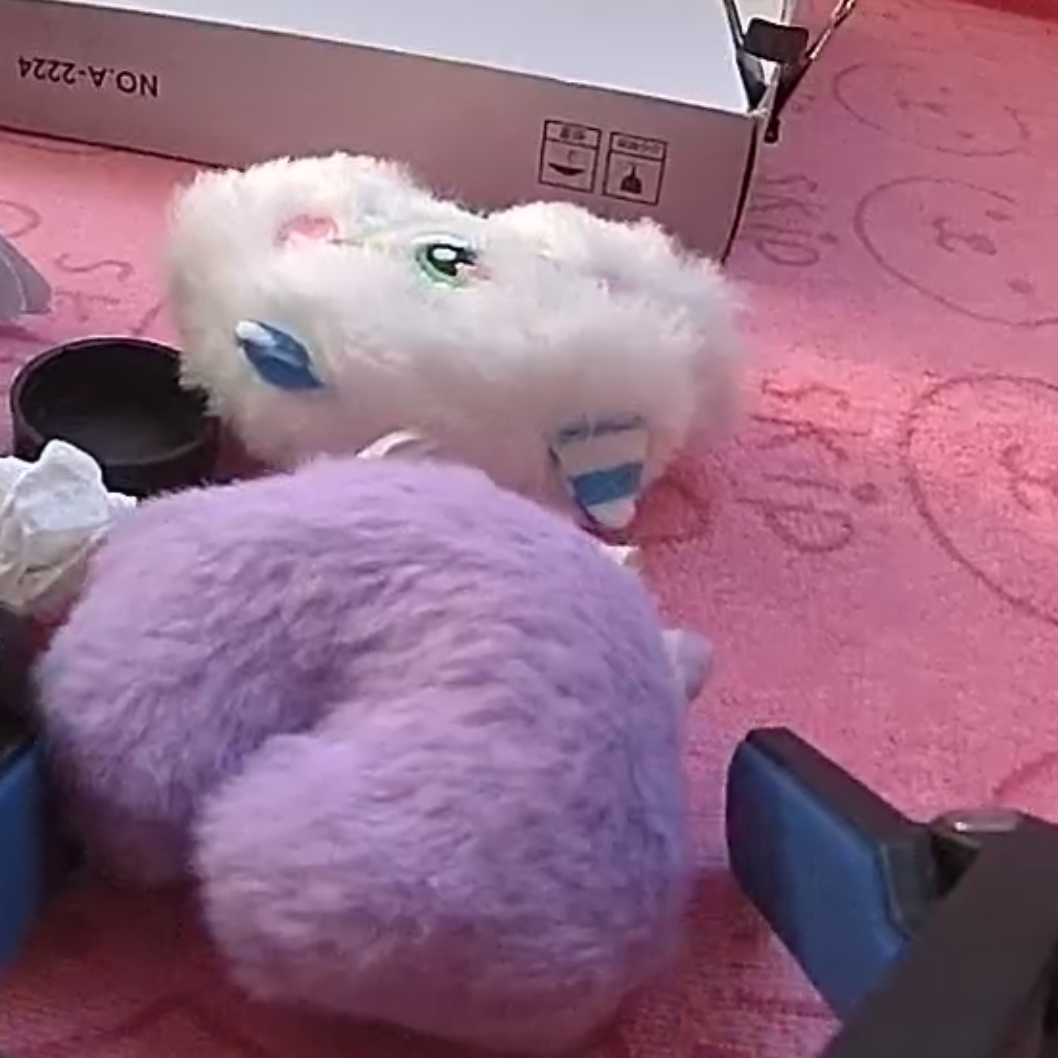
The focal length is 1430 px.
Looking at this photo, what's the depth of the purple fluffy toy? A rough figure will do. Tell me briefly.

141 millimeters or so.

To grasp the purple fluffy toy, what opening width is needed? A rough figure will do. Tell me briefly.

roughly 69 millimeters

